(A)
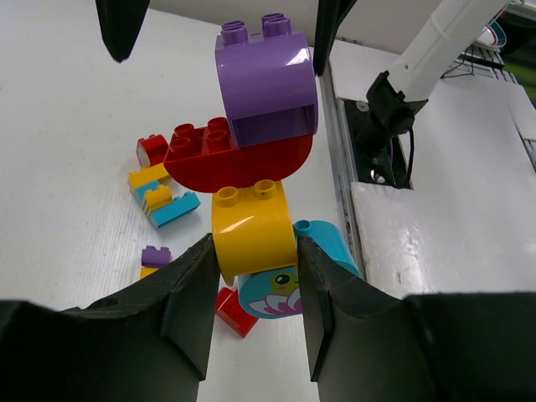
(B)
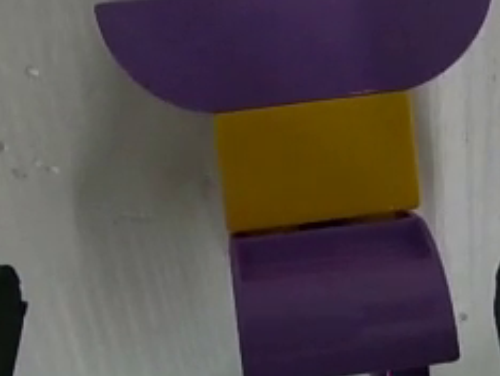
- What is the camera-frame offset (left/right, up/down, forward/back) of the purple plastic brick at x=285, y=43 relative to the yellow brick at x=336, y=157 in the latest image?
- 0.008 m left, then 0.018 m up, then 0.002 m back
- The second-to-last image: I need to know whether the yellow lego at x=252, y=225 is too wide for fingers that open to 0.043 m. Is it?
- no
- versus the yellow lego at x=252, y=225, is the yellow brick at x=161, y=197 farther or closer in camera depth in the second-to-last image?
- farther
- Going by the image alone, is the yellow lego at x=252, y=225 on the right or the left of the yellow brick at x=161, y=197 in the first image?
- right
